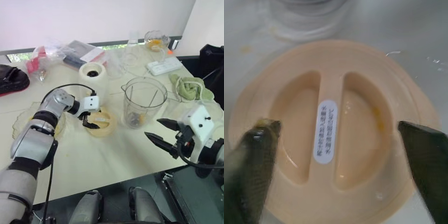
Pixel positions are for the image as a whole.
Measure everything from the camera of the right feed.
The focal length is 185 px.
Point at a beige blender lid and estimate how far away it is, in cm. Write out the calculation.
Location: (331, 130)
Endpoints: (272, 62), (394, 211)
Apparent span = √((394 - 272)² + (211 - 62)²) = 193 px
Physical span ≈ 12.4 cm
Depth = focal length · physical span / apparent span = 185 · 12.4 / 193 = 11.9 cm
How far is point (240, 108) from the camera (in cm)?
12.6
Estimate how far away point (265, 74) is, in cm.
13.2
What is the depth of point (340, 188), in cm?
10.8
